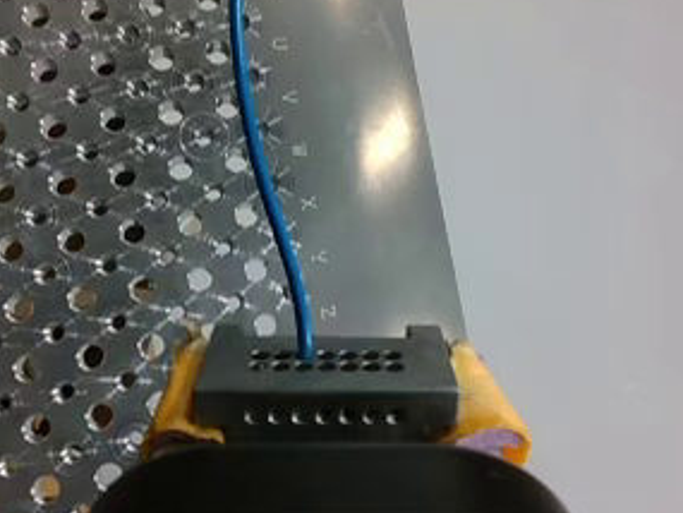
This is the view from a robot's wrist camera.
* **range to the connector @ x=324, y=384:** 11 cm.
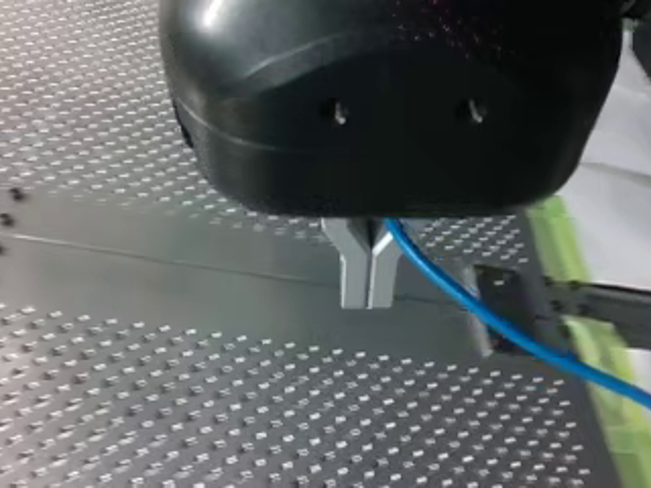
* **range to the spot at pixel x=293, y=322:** 51 cm.
